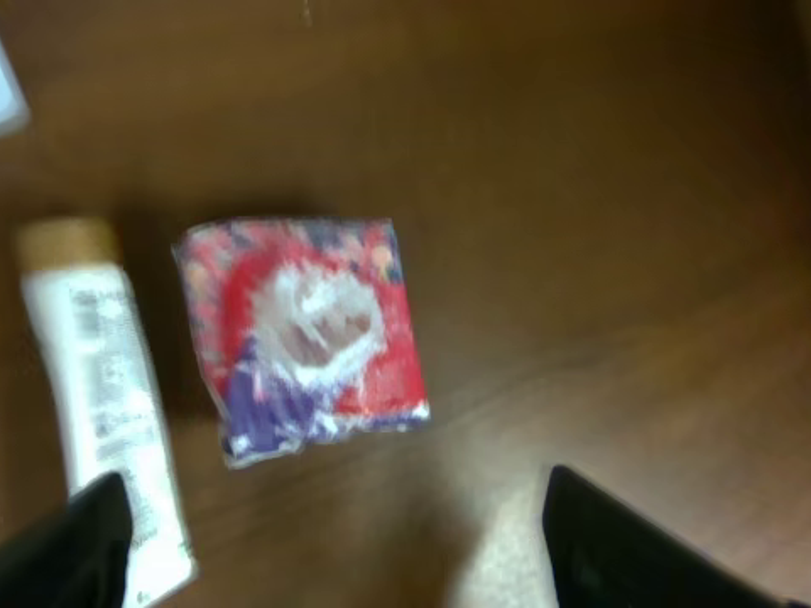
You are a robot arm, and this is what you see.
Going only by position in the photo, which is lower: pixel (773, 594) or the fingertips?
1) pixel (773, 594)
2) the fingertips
1

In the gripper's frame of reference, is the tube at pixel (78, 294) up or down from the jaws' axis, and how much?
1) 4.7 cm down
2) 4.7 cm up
1

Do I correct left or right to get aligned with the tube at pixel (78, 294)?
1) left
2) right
1

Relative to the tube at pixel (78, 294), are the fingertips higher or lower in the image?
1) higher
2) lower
2

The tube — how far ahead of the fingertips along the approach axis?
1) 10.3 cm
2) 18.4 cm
2

